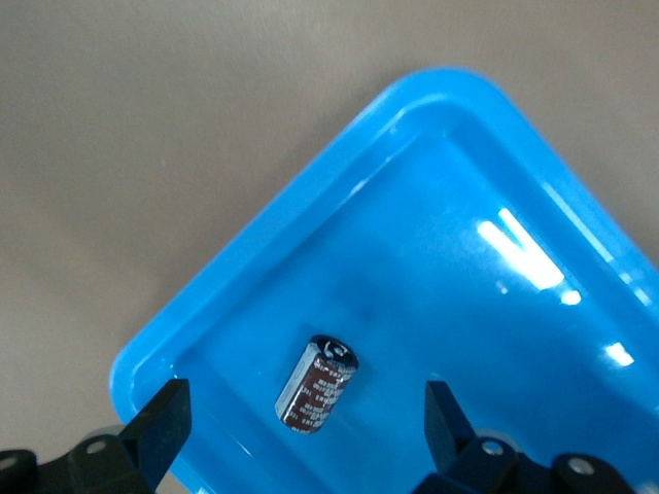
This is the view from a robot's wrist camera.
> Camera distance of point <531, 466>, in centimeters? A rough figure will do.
The depth is 10 cm.
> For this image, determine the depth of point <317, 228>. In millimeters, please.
Point <317, 228> sits about 218 mm away.
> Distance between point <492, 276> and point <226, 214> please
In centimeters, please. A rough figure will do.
It's about 15 cm.
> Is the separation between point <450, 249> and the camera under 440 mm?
yep
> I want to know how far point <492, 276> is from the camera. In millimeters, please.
The camera is 211 mm from point <492, 276>.
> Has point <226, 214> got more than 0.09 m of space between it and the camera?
yep
